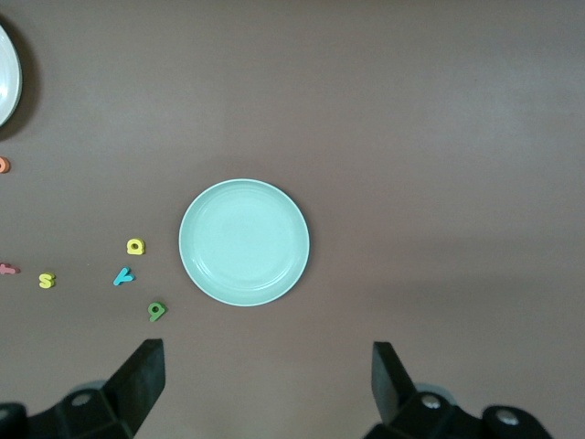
Input: Relative to the hand, does the blue plate seen at (244, 232) fall on the left or right? Reply in plain English.
Output: For alignment with the blue plate seen at (244, 232), the direction of travel is left.
Input: In gripper-forward terms, how far away is the blue plate seen at (244, 232) from the tips? Use inches. Reply in plain English.
Output: In the pointing direction, the distance still to close between the jaws and the blue plate seen at (244, 232) is 15.5 inches.
